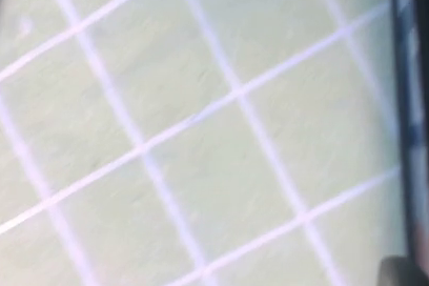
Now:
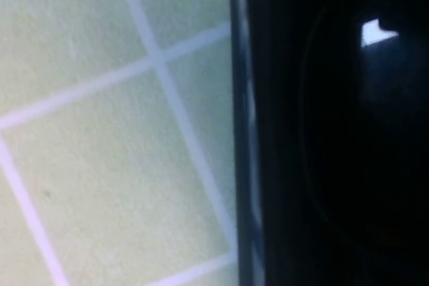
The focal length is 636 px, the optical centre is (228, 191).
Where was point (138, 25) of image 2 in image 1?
[332, 11]
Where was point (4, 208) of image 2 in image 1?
[251, 146]
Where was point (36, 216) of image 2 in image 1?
[272, 149]
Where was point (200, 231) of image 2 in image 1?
[386, 149]
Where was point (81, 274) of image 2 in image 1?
[305, 186]
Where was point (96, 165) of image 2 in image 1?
[310, 111]
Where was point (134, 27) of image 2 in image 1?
[329, 13]
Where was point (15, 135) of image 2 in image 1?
[254, 96]
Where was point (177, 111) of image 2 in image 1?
[363, 67]
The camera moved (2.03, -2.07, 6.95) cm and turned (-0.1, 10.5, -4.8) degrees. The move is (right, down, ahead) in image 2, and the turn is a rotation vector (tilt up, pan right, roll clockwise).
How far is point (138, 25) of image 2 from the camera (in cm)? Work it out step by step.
In image 1: (332, 11)
Lens distortion: small
Corrected for the turn = (332, 11) rotated by (0.1, -10.5, 4.8) degrees = (229, 17)
Parallax in x = 229 - 138 = 91 px
Pixels from centre = 229 - 228 = 1 px
Depth = (focal length × move right - pixels from centre × move ahead) / parallax = (636 × 2.03 - 1 × 6.95) / 91 = (1291.08 - 6.95) / 91 = 1284.13 / 91 = 14.1 cm
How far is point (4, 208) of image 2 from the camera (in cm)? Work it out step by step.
In image 1: (251, 146)
Lens distortion: small
Corrected for the turn = (251, 146) rotated by (0.1, -10.5, 4.8) degrees = (138, 142)
Parallax in x = 138 - 4 = 134 px
Pixels from centre = 138 - 228 = -90 px
Depth = (focal length × move right - pixels from centre × move ahead) / parallax = (636 × 2.03 - (-90) × 6.95) / 134 = (1291.08 - (-625.5)) / 134 = 1916.58 / 134 = 14.3 cm
